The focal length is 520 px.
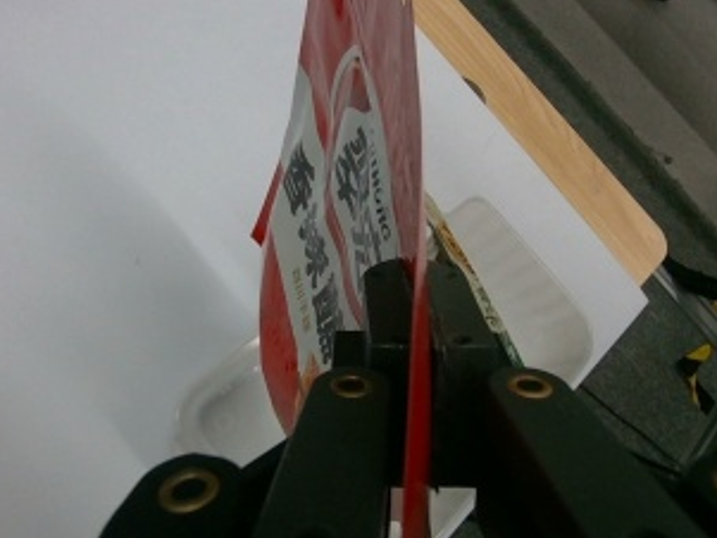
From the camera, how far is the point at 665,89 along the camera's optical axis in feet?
4.89

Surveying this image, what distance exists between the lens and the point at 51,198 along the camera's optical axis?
347 mm

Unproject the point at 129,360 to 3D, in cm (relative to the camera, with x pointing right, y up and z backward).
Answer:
(-14.5, -5.8, -33.0)

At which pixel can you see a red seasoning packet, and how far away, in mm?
(348,208), 150 mm

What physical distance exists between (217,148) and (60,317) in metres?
0.16

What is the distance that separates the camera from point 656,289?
126.7 centimetres

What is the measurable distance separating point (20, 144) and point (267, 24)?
216 mm

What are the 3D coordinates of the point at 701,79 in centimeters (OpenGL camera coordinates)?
(104.1, 57.5, -154.8)

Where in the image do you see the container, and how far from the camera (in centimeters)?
(503, 289), 35.8 centimeters

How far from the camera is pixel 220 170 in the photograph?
15.26 inches

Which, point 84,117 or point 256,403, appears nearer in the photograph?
point 256,403

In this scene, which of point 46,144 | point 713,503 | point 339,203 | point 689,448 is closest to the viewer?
point 713,503

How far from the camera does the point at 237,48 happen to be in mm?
425

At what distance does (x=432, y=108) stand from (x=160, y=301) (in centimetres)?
28.1

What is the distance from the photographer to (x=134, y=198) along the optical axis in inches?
14.29

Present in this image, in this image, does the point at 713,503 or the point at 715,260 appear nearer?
the point at 713,503

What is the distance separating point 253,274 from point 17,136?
0.609ft

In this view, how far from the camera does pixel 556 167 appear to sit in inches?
19.84

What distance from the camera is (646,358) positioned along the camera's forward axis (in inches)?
47.15
